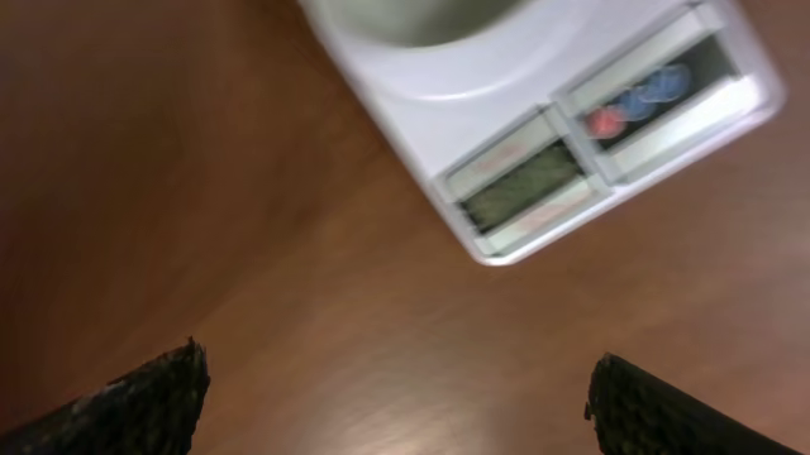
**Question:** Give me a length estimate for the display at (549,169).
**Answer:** 6.1 centimetres

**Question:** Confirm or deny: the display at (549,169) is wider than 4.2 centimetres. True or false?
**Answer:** false

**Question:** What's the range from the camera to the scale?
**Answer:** 20.0 centimetres

